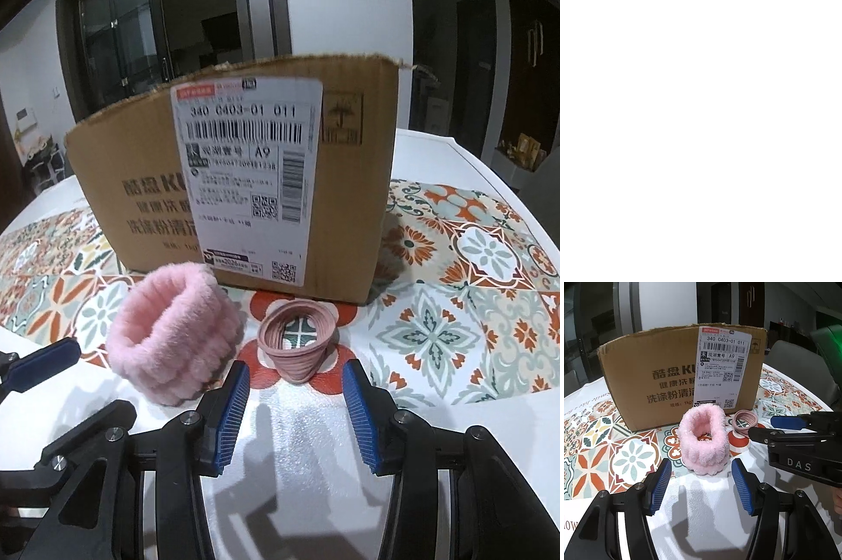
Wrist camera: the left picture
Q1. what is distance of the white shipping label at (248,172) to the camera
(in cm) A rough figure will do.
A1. 12 centimeters

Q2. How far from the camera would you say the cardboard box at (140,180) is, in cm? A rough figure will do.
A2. 14 centimeters

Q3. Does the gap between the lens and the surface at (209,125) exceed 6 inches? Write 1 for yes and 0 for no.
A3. 0

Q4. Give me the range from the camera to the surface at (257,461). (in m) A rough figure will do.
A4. 0.12 meters

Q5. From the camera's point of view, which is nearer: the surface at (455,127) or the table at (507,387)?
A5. The table at (507,387)

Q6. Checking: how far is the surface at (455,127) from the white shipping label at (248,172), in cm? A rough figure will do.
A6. 350 centimeters

